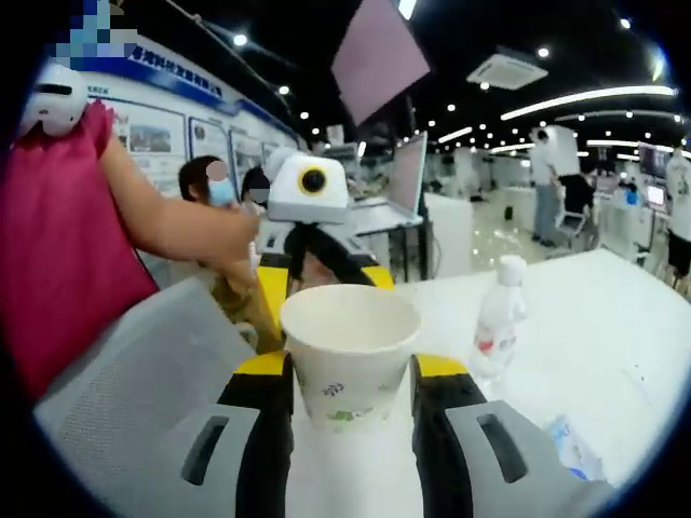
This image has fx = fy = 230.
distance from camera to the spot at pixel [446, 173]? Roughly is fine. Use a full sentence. In this image, the depth of the spot at pixel [446, 173] is roughly 477cm.
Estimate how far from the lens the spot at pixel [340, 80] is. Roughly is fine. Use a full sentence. The distance from the camera to the spot at pixel [340, 80] is 81cm.
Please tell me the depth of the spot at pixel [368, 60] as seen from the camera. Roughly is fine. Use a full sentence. The range from the camera to the spot at pixel [368, 60] is 55cm.
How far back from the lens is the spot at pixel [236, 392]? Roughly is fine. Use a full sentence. The depth of the spot at pixel [236, 392] is 7cm.
